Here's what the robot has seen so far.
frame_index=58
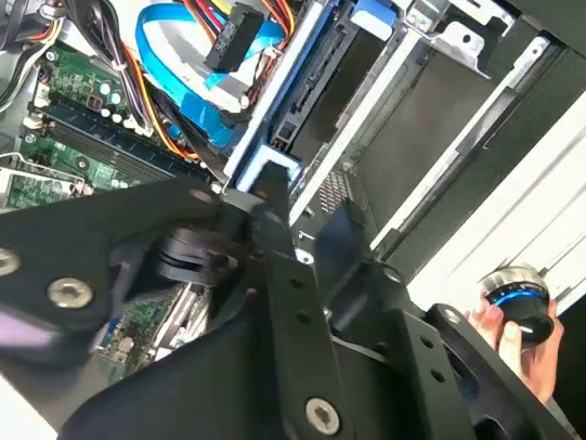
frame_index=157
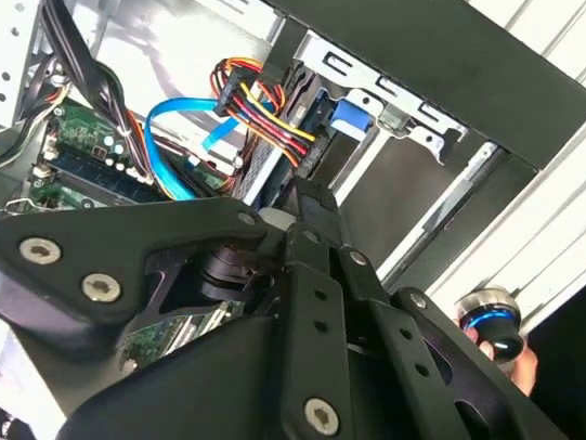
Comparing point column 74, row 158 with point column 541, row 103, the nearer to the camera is point column 541, row 103.
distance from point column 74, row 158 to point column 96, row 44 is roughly 110 millimetres
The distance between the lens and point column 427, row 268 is 224 millimetres.
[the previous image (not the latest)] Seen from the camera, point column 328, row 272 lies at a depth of 133 millimetres.
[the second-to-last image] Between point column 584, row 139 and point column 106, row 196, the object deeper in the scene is point column 584, row 139.
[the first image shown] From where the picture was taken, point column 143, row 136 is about 331 millimetres away.
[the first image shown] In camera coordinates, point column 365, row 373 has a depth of 85 millimetres.
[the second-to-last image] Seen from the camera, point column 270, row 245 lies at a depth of 105 millimetres.
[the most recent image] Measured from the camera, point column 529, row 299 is 476 millimetres away.
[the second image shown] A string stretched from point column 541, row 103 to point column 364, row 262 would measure 116 millimetres.
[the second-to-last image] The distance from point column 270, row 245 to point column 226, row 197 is 21 millimetres.
